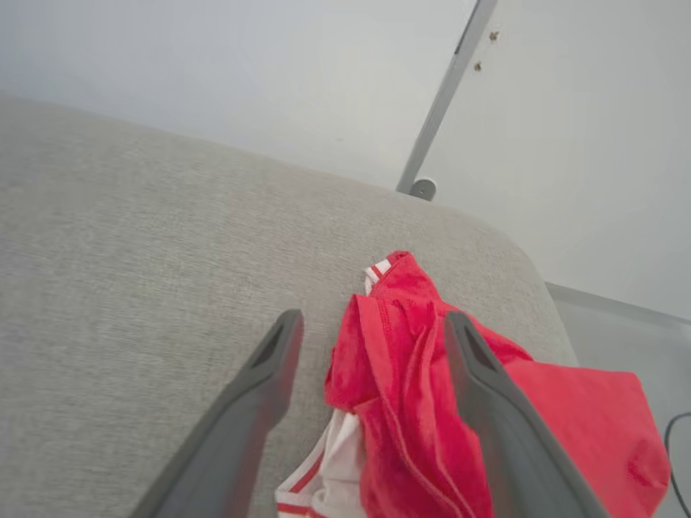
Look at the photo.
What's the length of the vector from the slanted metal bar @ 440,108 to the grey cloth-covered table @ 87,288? 0.448 meters
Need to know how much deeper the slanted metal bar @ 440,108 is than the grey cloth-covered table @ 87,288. 0.274 meters
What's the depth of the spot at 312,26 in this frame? 0.391 meters
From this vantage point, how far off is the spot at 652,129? 0.518 meters
